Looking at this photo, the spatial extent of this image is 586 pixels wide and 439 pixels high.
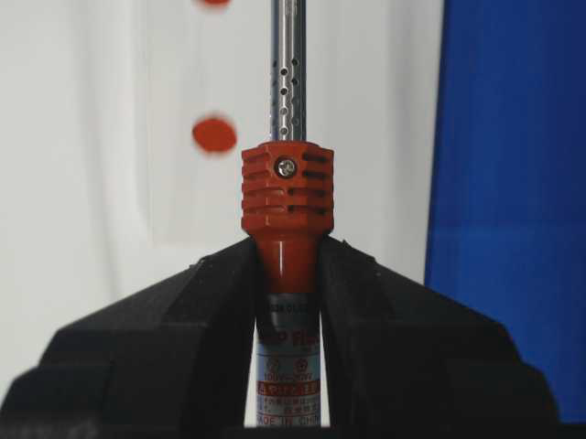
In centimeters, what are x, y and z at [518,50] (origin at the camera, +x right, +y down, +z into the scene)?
(11.8, -9.1, 30.5)

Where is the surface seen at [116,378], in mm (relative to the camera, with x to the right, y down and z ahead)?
(-21, 18, 72)

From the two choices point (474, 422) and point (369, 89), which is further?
point (369, 89)

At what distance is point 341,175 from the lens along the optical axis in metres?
0.295

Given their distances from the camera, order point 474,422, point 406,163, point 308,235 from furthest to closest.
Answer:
point 406,163, point 308,235, point 474,422

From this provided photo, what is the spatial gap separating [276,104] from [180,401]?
101mm

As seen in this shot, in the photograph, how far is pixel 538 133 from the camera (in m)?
0.320

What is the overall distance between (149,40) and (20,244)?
0.107 meters

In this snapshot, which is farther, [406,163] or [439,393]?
[406,163]

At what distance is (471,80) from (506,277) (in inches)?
4.47

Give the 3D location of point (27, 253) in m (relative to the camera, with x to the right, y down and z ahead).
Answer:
(-0.118, 0.012, 0.268)

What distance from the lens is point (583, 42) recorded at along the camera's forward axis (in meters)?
0.313

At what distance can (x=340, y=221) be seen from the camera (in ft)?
0.988

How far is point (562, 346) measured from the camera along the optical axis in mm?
362

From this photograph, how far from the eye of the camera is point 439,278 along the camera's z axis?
0.328 meters

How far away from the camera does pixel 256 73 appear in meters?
0.265

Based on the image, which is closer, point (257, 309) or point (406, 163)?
point (257, 309)

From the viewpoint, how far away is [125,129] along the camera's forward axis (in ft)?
0.870

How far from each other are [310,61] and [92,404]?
23.4 cm

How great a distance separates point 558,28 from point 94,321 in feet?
0.991

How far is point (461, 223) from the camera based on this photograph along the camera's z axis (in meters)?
0.322

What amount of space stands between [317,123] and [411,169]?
56 millimetres

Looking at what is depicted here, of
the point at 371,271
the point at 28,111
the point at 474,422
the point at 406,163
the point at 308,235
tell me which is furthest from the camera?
the point at 406,163
